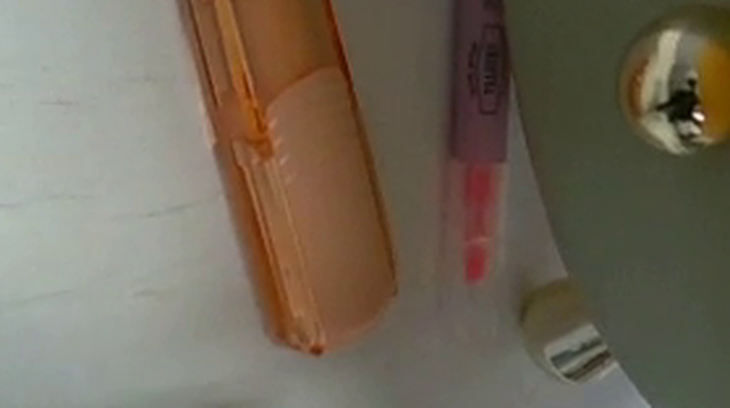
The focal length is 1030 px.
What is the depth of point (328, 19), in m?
0.16
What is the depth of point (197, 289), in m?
0.17
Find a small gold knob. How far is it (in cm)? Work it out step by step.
Location: (697, 69)
Edge pixels: (694, 9), (694, 150)
Size in pixels = 150 - 9 = 141 px
Physical size: about 2.1 cm
Depth = focal length * physical size / size in pixels = 1030 * 2.1 / 141 = 15.3 cm
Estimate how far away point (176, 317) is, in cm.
16.8
